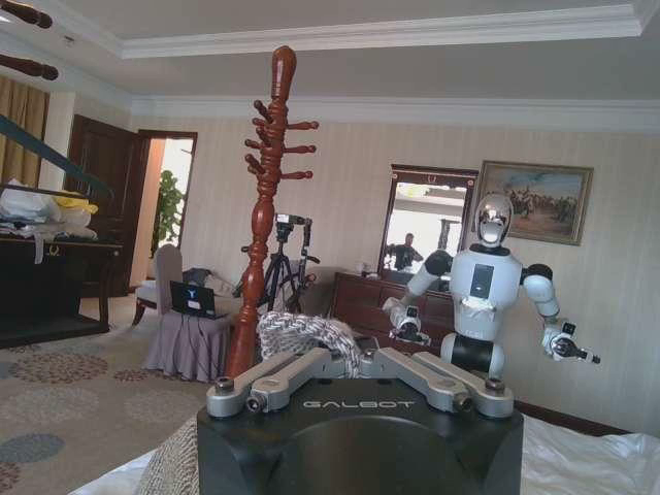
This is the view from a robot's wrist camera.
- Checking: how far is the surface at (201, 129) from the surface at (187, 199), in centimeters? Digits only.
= 82.9
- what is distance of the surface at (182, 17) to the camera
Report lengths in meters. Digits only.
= 3.051
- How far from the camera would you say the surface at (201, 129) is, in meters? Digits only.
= 4.660
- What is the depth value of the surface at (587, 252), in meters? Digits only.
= 3.102
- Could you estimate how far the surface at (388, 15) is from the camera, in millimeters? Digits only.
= 2608
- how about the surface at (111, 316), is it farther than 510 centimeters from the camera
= Nope.
